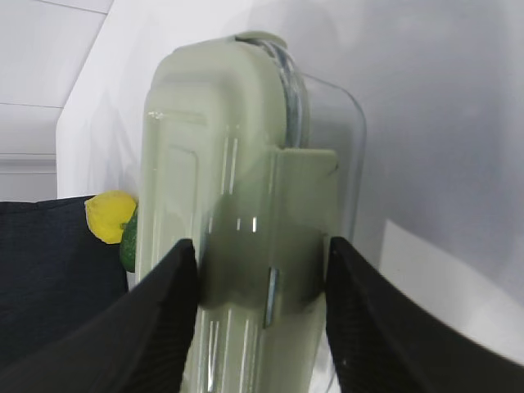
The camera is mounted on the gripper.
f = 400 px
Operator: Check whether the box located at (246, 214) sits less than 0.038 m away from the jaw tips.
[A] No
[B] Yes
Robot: [B]
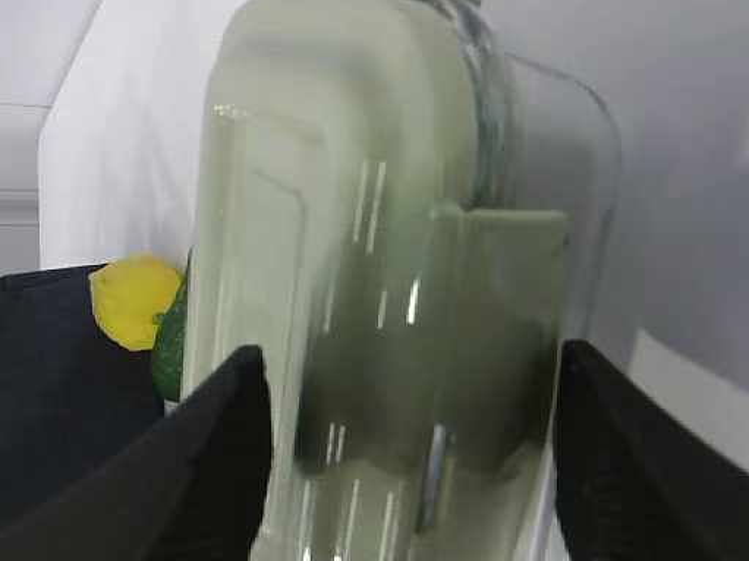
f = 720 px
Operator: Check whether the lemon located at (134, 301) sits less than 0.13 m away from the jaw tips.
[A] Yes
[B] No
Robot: [B]
